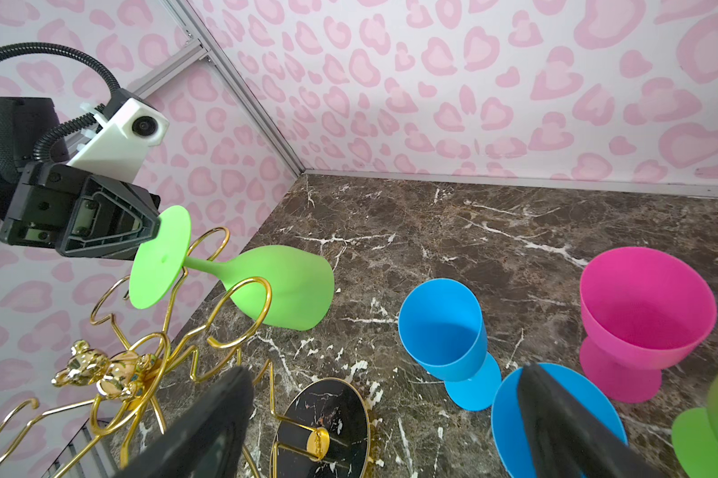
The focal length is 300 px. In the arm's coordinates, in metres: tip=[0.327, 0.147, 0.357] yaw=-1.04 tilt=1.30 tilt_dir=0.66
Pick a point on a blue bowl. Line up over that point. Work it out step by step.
Blue bowl: at (509, 434)
Spot straight below the gripper: below the picture
Offset right in the picture ≈ 0.021 m
Offset up in the picture ≈ 0.021 m
Picture right, in the arm's axes = (cos(yaw), sin(yaw)) = (cos(-1.04), sin(-1.04)) = (0.506, -0.862)
Picture up, in the arm's axes = (-sin(yaw), cos(yaw)) = (0.862, 0.506)
Move = offset right × picture right + offset up × picture up = 0.021 × (0.506, -0.862) + 0.021 × (0.862, 0.506) = (0.029, -0.007) m
Target = tip + move = (0.327, 0.147) + (0.029, -0.007) = (0.356, 0.140) m
Length of the move = √(0.029² + (-0.007)²) = 0.030 m
Lined up already (within 0.02 m)? 0.030 ≥ 0.02, so no
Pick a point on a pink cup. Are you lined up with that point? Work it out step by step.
Pink cup: at (647, 301)
Spot straight below the gripper: below the picture
Offset right in the picture ≈ 0.168 m
Offset up in the picture ≈ 0.112 m
Picture right, in the arm's axes = (cos(yaw), sin(yaw)) = (cos(-1.04), sin(-1.04)) = (0.506, -0.862)
Picture up, in the arm's axes = (-sin(yaw), cos(yaw)) = (0.862, 0.506)
Move = offset right × picture right + offset up × picture up = 0.168 × (0.506, -0.862) + 0.112 × (0.862, 0.506) = (0.182, -0.088) m
Target = tip + move = (0.327, 0.147) + (0.182, -0.088) = (0.509, 0.059) m
Length of the move = √(0.182² + (-0.088)²) = 0.202 m
Lined up (within 0.02 m)? 0.202 ≥ 0.02, so no
